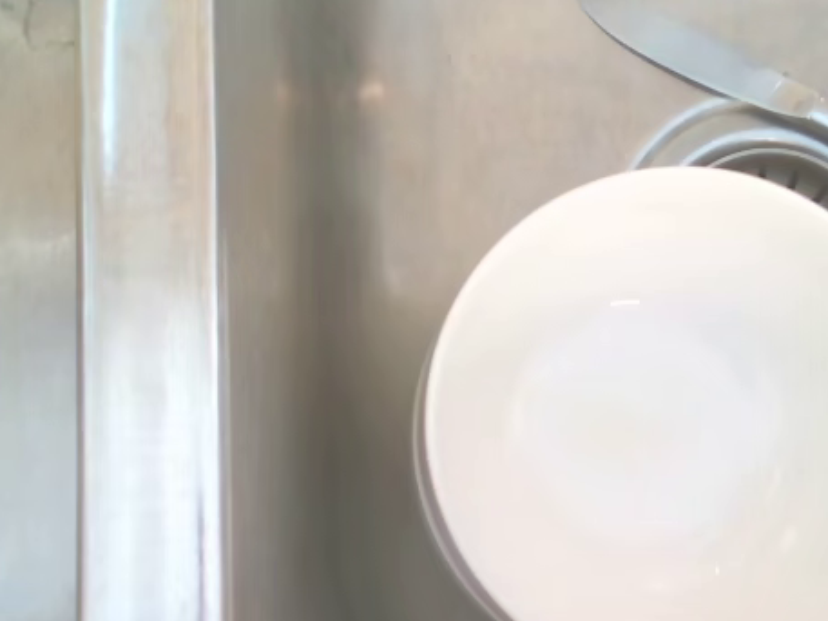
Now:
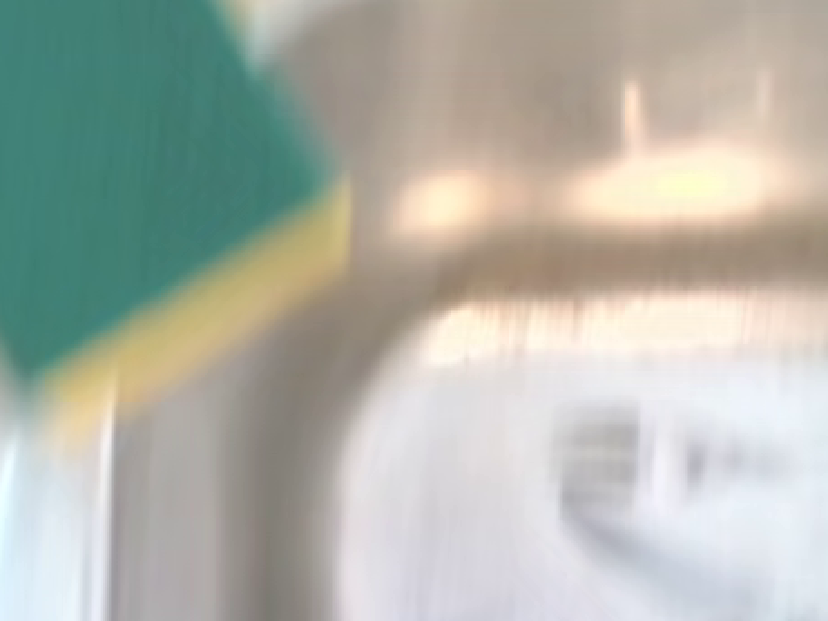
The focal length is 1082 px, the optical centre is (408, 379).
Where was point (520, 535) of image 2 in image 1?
[542, 13]
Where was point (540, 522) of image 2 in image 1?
[560, 2]
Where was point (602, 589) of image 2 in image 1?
[616, 62]
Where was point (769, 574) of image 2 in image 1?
[768, 47]
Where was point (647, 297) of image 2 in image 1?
out of view
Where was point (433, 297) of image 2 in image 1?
out of view
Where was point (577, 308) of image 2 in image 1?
out of view
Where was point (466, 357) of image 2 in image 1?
out of view
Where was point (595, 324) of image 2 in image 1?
out of view
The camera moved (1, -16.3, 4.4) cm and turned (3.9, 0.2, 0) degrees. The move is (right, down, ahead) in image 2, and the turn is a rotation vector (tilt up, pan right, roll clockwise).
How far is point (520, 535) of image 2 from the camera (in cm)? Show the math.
In image 1: (542, 13)
Lens distortion: small
With the camera's turn undone = (542, 13) rotated by (-3.9, -0.2, 0) degrees = (535, 93)
Disparity in y = 93 - 535 = -442 px
Pixels from centre = 93 - 379 = -286 px
Depth = (focal length * move down - pixels from centre * move ahead) / disparity = (1082 * (-16.3) - (-286) * 4.4) / (-442) = (-17636.6 - (-1258.4)) / (-442) = -16378.2 / (-442) = 37.1 cm
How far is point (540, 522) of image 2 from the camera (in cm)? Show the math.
In image 1: (560, 2)
Lens distortion: small
With the camera's turn undone = (560, 2) rotated by (-3.9, -0.2, 0) degrees = (553, 83)
Disparity in y = 83 - 522 = -439 px
Pixels from centre = 83 - 379 = -296 px
Depth = (focal length * move down - pixels from centre * move ahead) / disparity = (1082 * (-16.3) - (-296) * 4.4) / (-439) = (-17636.6 - (-1302.4)) / (-439) = -16334.2 / (-439) = 37.2 cm
